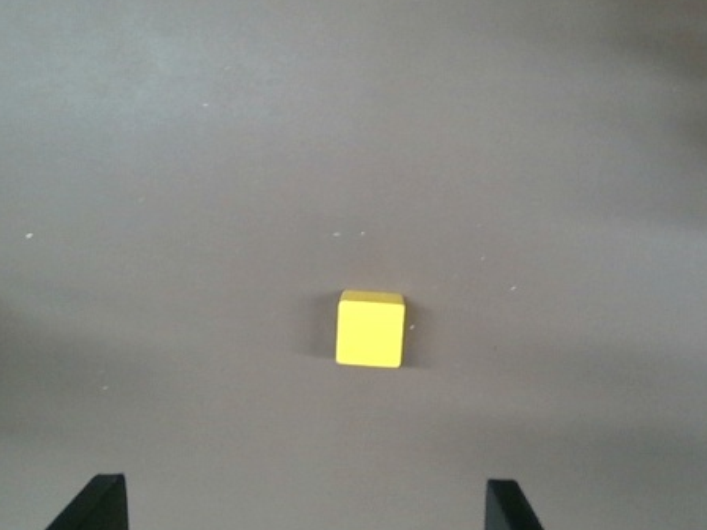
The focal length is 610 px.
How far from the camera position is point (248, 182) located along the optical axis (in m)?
0.50

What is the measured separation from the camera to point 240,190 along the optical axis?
1.656 feet

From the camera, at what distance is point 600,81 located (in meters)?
0.47

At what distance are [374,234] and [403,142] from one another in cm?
7.7

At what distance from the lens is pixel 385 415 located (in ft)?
1.72

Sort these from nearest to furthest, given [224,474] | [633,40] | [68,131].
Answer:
[633,40], [68,131], [224,474]

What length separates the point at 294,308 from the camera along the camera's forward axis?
51.6 centimetres

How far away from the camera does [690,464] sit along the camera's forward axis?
0.51 meters

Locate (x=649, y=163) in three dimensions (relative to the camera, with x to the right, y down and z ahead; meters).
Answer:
(0.232, -0.080, 0.478)

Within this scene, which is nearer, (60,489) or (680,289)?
(680,289)

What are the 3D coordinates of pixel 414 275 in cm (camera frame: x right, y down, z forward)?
(5.0, 0.9, 50.4)

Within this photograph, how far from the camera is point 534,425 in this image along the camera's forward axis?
1.689ft

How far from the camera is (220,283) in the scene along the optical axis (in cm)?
51.7

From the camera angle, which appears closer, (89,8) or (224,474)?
(89,8)

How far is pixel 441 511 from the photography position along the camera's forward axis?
1.745 feet

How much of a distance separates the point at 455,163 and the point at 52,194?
338 mm

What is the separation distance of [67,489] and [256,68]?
0.41m

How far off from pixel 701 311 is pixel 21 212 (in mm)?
573

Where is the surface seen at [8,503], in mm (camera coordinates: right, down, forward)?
(-322, 223, 562)

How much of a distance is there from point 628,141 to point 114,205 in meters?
0.42

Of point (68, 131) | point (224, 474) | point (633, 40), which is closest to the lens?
point (633, 40)

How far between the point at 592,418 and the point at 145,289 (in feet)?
1.29

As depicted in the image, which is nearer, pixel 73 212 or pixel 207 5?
pixel 207 5
